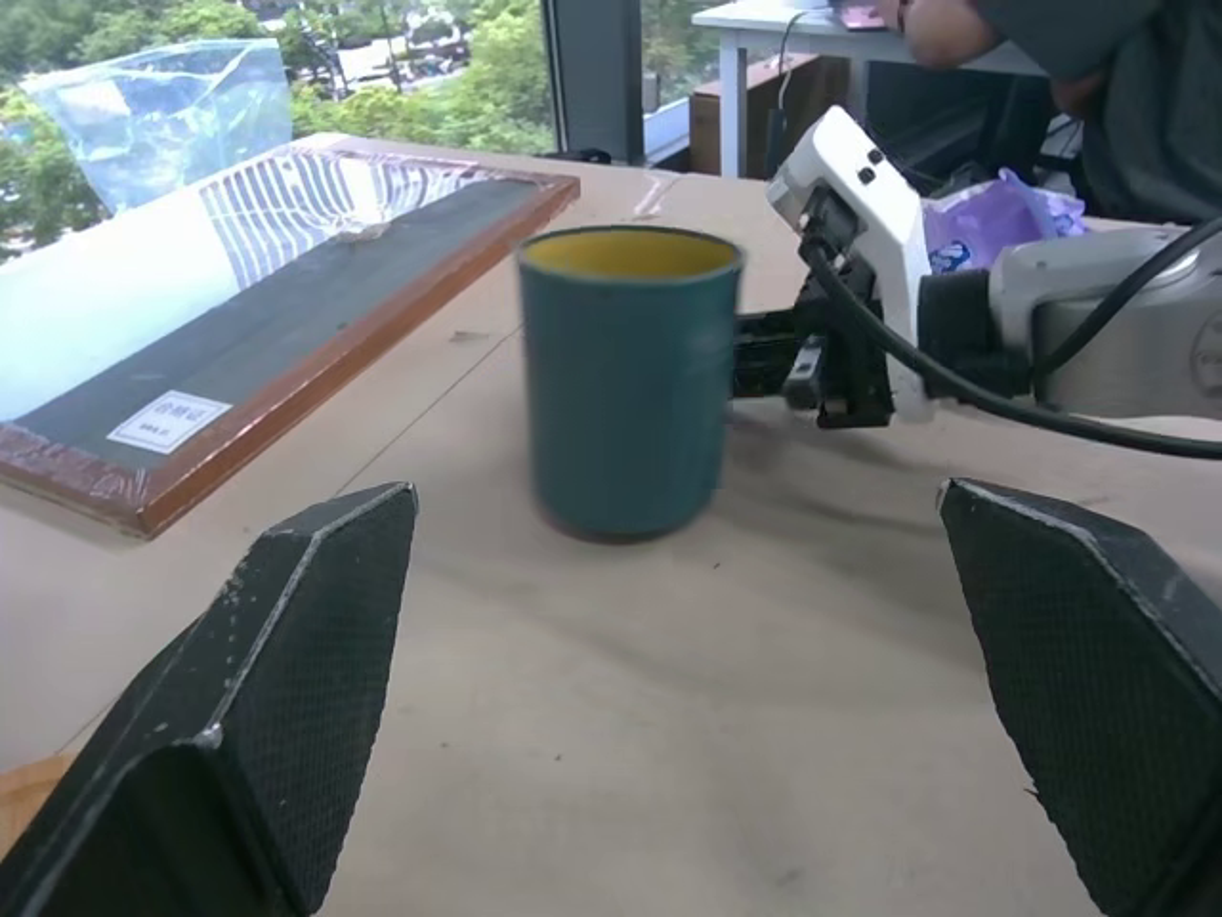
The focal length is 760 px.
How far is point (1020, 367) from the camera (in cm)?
24.5
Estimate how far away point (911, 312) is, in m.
0.247
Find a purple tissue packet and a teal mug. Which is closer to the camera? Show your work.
Purple tissue packet: pixel (990, 218), depth ≈ 36.0 cm
Teal mug: pixel (659, 419), depth ≈ 24.6 cm
Compare the depths: 24.6 < 36.0
Answer: teal mug
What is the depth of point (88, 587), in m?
0.277
